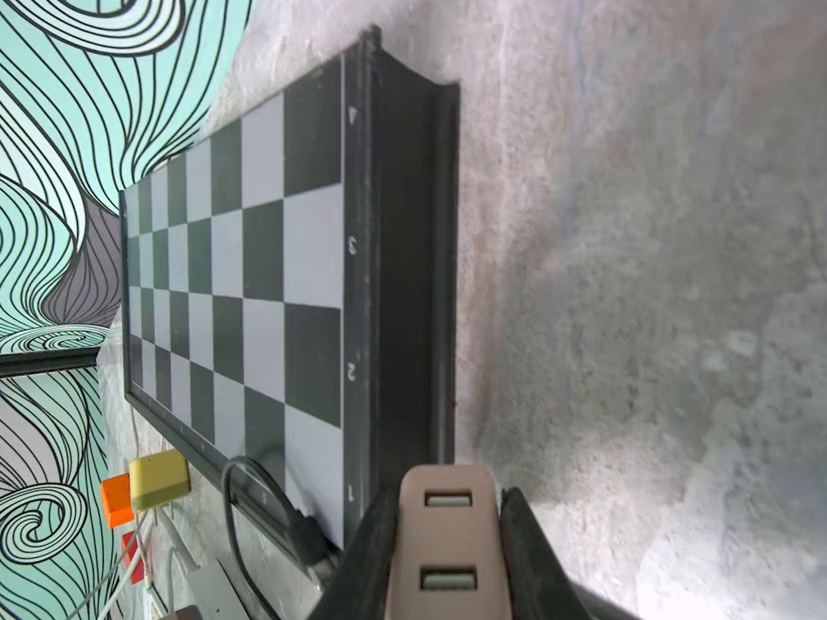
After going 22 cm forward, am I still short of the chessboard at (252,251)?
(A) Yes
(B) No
(B) No
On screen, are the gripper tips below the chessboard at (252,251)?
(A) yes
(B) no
(A) yes
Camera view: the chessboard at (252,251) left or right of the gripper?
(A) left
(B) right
(A) left
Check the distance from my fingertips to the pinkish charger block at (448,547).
16 mm
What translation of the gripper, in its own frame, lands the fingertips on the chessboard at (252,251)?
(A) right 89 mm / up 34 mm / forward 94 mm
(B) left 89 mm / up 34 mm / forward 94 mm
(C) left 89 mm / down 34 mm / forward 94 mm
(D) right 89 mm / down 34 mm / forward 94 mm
(B) left 89 mm / up 34 mm / forward 94 mm
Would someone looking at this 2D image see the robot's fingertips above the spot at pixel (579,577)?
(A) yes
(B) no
(A) yes
